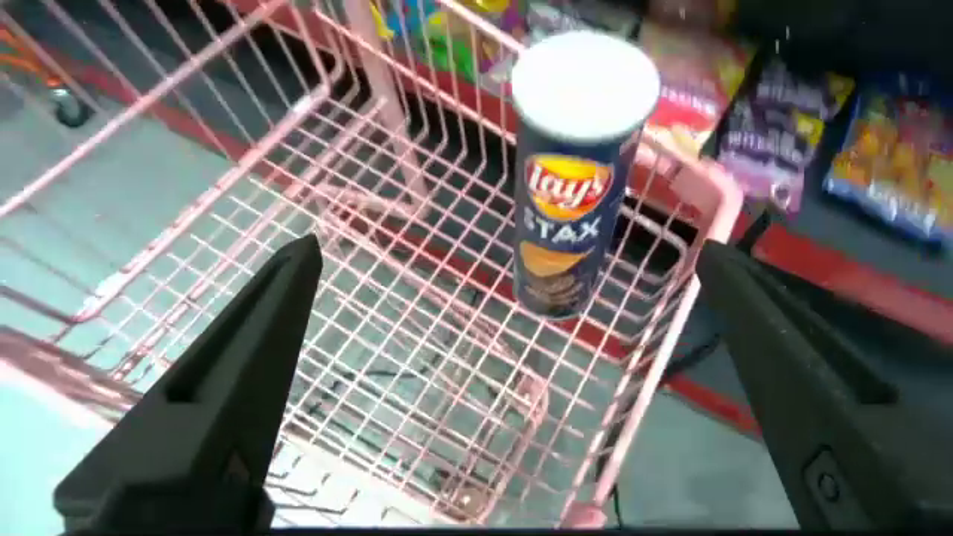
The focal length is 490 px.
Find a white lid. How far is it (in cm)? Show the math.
Position in the image: (584, 79)
Endpoints: (511, 86), (660, 86)
Apparent size = 660 − 511 = 149 px
Real size ≈ 6.8 cm
Depth = focal length × real size / apparent size = 490 × 6.8 / 149 = 22.4 cm
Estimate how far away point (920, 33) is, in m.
0.590
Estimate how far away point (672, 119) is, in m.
0.580
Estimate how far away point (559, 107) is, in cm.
21.7
